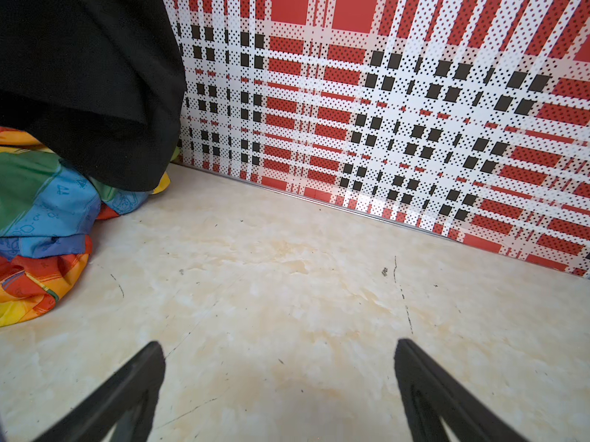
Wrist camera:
the spot at (72, 234) distance to camera - 0.304 m.
distance between the spot at (503, 16) and the spot at (312, 342) - 0.512 m.
the spot at (552, 150) camera distance - 0.443 m.
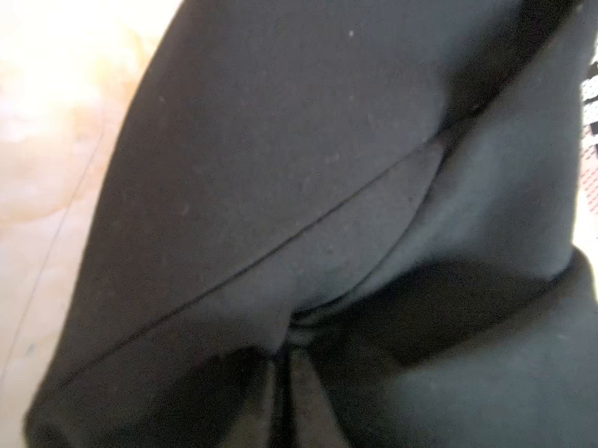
the spot at (419, 78) distance to camera - 0.091 m.
distance between the spot at (68, 87) and the spot at (419, 78) - 0.124 m.
the spot at (56, 264) camera distance - 0.075 m.
